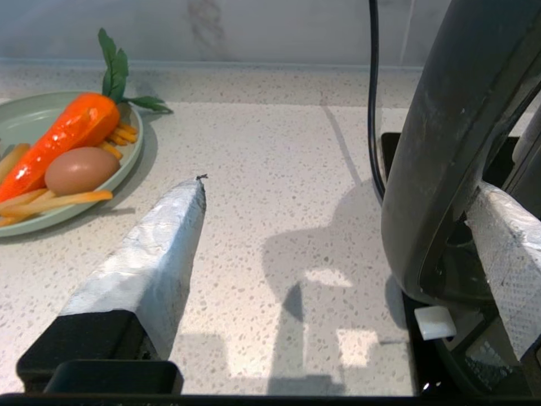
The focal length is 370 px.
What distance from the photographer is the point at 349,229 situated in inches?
12.63

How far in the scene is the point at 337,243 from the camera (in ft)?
1.022

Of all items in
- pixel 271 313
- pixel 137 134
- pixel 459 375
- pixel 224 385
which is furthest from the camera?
pixel 137 134

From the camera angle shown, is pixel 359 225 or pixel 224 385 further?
pixel 359 225

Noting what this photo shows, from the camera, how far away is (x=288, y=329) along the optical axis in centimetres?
26.3

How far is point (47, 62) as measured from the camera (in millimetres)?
440

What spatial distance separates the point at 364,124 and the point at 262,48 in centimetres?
14.6

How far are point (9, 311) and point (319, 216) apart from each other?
251mm

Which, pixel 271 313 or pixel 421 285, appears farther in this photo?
pixel 271 313

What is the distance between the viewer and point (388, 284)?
0.924 ft

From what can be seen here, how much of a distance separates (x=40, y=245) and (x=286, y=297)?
21.3 centimetres

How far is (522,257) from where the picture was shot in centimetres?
8.9

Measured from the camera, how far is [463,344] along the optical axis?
0.654 ft

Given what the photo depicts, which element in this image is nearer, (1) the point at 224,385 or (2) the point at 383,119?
(1) the point at 224,385

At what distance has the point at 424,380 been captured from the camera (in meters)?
0.225

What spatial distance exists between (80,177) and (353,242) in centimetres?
24.2

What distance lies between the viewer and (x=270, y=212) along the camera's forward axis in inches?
13.29

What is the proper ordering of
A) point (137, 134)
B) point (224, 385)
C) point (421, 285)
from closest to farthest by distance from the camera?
point (421, 285)
point (224, 385)
point (137, 134)

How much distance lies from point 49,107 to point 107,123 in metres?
0.105

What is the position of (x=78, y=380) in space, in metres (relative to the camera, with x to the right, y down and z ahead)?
(-0.033, 0.031, 0.066)

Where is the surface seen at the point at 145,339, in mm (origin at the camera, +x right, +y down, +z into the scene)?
(-28, 31, 84)

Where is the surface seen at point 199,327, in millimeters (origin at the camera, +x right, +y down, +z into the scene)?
(-50, 89, 266)

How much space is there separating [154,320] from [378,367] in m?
0.201
